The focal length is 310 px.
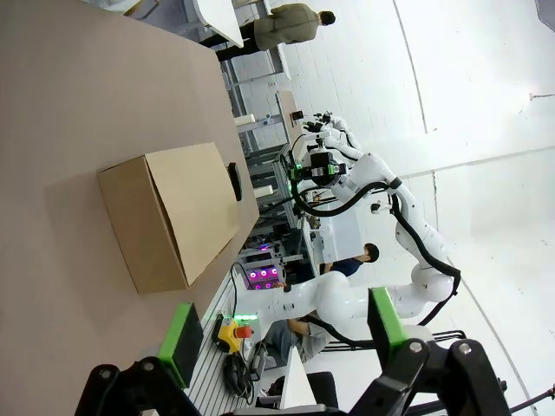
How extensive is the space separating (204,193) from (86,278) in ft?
0.747

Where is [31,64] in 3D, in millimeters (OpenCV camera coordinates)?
(-283, -171, 250)

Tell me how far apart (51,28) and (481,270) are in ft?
14.942

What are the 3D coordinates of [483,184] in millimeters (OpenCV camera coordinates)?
(3061, -431, 3970)

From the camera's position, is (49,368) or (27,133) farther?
(27,133)

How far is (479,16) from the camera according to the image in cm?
306.2

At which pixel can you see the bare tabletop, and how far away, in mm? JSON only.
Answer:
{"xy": [61, 104], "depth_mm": 304}

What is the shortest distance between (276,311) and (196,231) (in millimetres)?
619

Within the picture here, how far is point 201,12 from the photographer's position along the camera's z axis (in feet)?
2.779

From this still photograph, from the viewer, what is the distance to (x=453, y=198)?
13.544ft

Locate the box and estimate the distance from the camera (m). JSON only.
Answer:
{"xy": [169, 217], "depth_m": 0.371}

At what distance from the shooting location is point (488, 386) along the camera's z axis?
0.069 metres

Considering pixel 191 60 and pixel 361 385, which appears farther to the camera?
pixel 361 385

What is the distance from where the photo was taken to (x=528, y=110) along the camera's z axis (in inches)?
134.46

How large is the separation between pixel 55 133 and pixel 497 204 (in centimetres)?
524.6

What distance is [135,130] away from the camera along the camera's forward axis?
46.5 cm

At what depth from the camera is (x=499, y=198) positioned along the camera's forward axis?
4.002 m

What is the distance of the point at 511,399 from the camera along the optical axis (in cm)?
180.7

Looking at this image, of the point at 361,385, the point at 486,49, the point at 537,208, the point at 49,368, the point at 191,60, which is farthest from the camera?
the point at 537,208
